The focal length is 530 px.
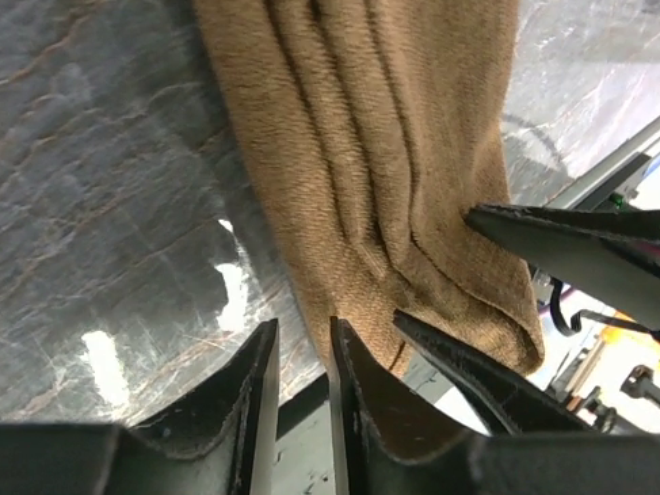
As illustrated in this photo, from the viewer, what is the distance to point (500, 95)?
0.479ft

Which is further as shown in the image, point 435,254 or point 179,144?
point 435,254

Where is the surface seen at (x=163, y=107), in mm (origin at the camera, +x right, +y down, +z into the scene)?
(-32, -26, 100)

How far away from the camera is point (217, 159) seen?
0.382 feet

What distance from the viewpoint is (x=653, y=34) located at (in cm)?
31.6

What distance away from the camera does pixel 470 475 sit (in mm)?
39

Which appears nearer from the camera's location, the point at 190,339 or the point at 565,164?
the point at 190,339

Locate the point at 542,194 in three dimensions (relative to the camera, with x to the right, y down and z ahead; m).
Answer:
(0.125, -0.031, 0.318)

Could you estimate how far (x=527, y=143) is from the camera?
0.834 feet

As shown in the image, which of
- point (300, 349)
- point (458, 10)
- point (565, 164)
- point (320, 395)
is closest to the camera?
point (458, 10)

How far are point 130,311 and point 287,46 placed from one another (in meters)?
0.07

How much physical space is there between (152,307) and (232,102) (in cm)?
5.4

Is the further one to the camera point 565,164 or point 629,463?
point 565,164

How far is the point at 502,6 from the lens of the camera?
0.12m

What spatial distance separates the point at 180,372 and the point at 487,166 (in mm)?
112

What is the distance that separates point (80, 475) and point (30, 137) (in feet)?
0.23

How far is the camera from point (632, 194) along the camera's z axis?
0.48 m

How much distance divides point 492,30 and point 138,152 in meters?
0.09

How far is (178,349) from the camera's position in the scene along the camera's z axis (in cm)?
14.0

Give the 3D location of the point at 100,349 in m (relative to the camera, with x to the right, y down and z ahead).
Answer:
(-0.053, 0.023, 0.119)

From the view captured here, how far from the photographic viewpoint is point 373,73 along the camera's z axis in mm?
107

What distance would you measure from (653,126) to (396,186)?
1.410 ft

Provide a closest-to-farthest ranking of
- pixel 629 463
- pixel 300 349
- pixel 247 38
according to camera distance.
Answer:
pixel 629 463 < pixel 247 38 < pixel 300 349
